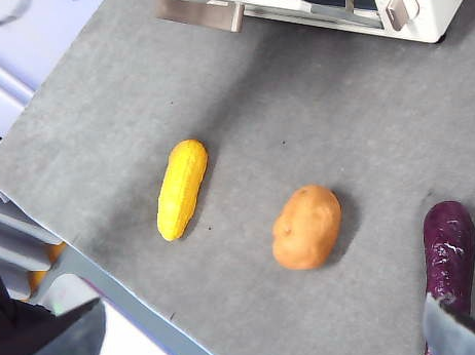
Prompt: Estimate the distance from the fingertips to the eggplant.
Response: approx. 310mm

